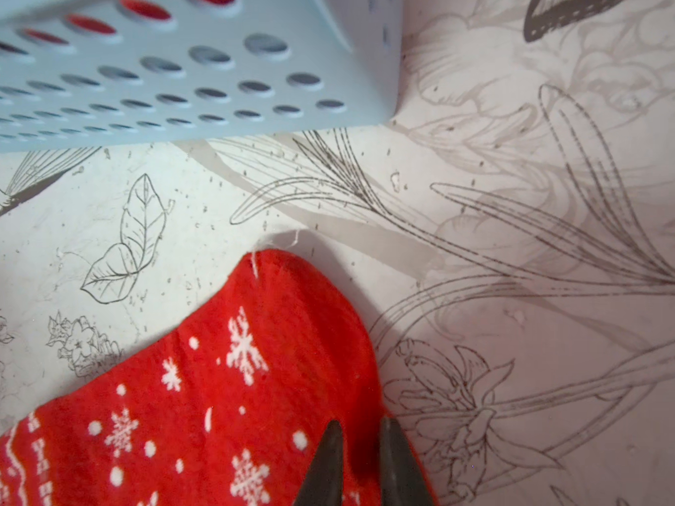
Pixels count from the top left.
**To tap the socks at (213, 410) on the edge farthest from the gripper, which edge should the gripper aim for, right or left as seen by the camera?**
left

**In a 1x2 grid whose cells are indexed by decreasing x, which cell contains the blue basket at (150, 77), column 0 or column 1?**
column 1

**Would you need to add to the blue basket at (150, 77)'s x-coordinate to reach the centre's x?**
yes

